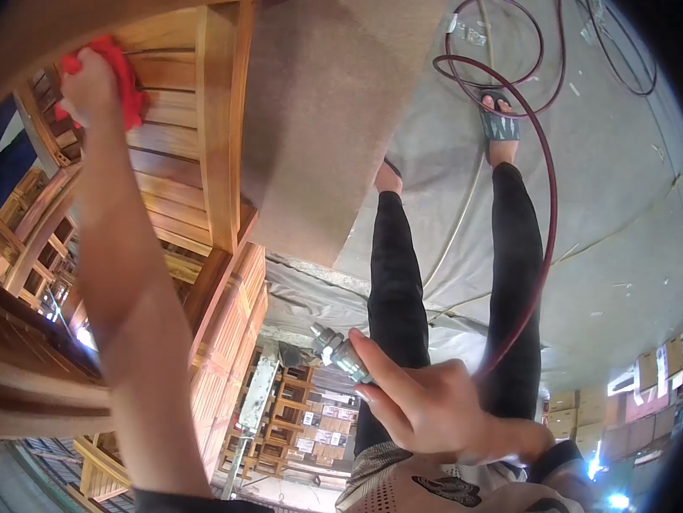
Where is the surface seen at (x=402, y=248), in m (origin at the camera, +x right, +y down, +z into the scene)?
(0.150, -0.020, 0.628)

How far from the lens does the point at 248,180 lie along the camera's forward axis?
499 mm

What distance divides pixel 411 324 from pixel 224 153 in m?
0.448

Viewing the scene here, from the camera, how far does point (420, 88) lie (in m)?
0.547

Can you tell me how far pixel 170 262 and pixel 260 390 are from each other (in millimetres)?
2517

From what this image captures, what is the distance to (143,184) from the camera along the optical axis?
33.3 cm

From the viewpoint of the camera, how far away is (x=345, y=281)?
1387 millimetres

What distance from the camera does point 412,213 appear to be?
935mm

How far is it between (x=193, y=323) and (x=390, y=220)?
50.8 cm

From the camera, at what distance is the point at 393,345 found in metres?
0.508

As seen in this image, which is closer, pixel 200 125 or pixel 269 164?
pixel 200 125

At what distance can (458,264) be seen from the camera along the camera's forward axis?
108.5 centimetres

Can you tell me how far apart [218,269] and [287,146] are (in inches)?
9.76

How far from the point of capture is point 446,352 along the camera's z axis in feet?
7.122

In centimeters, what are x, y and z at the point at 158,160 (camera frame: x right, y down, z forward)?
(-25.7, -14.4, 29.2)

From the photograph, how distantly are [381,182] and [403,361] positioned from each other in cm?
48.0

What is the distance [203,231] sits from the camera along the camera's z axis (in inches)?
16.32

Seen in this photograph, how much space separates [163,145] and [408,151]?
0.642 m

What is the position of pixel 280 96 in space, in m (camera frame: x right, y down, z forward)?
(-0.083, -0.238, 0.329)
